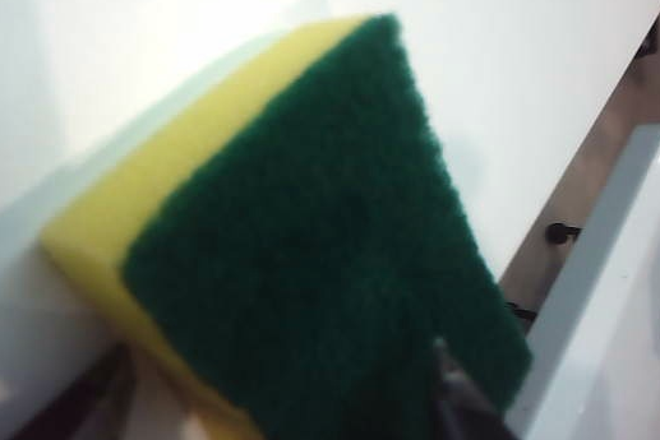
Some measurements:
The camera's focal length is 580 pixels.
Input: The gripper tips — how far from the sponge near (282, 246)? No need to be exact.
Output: 0.02 meters
